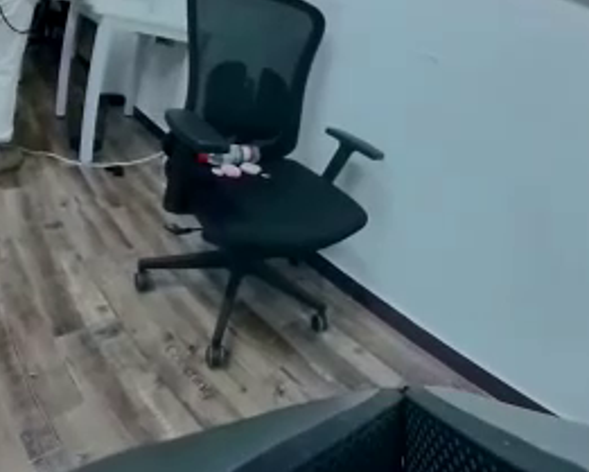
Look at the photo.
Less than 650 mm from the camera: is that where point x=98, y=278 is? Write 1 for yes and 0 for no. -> 0
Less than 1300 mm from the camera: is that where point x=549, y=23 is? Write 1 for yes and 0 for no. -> 1
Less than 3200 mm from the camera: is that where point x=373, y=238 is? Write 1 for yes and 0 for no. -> 1
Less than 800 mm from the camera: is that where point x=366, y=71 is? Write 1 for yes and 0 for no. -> 0
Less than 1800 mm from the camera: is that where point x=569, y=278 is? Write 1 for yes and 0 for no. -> 1
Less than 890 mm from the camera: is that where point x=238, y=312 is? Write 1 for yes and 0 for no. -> 0
